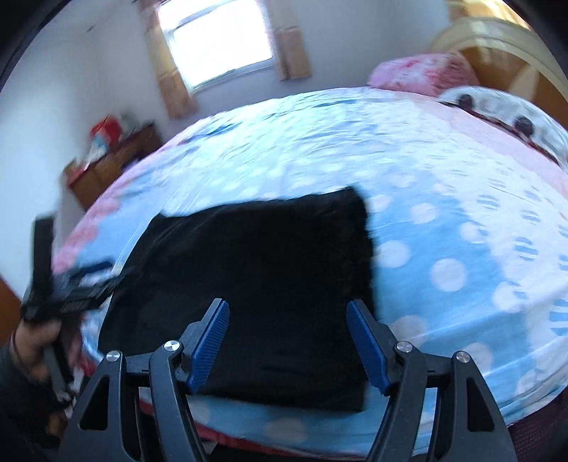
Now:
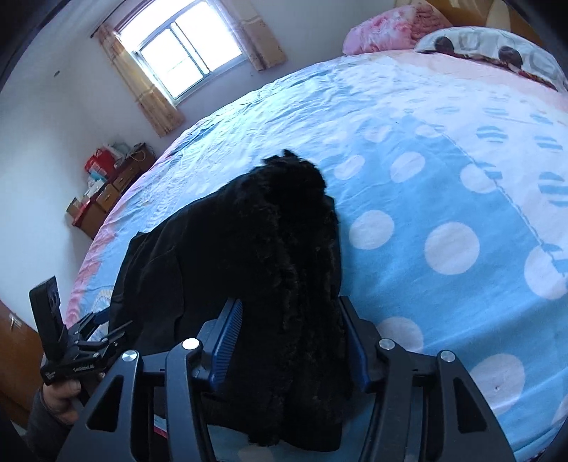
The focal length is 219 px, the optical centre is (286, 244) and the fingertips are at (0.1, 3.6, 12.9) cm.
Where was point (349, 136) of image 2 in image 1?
[377, 176]
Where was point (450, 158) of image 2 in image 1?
[455, 214]
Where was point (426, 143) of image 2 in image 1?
[440, 199]
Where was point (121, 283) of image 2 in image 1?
[142, 253]
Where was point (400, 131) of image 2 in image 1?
[421, 184]
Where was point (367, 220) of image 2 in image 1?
[390, 247]
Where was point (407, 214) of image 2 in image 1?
[420, 247]
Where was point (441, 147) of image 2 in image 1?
[450, 204]
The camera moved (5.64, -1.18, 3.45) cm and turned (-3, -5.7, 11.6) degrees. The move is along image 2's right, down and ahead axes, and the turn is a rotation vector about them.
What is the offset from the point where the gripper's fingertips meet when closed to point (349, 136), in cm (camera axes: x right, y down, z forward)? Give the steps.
Match in image 1: (377, 176)
Lens distortion: too large to triangulate
Depth by eye ≈ 21.6 cm
Right of the camera ≈ 7.1 cm
Down from the camera ≈ -12.1 cm
From the fingertips = (right, down, depth) - fingertips = (7.1, -12.1, 21.6) - (0.1, 3.6, 12.9) = (7.0, -15.7, 8.7) cm
If I closed now, would that point be between the fingertips? no
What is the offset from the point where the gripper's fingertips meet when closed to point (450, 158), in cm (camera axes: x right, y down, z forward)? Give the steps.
Match in image 1: (455, 214)
Lens distortion: too large to triangulate
Depth by eye ≈ 11.3 cm
Right of the camera ≈ 11.6 cm
Down from the camera ≈ -6.1 cm
From the fingertips = (right, down, depth) - fingertips = (11.6, -6.1, 11.3) - (0.1, 3.6, 12.9) = (11.5, -9.7, -1.6) cm
If I closed now, would that point be between the fingertips? no
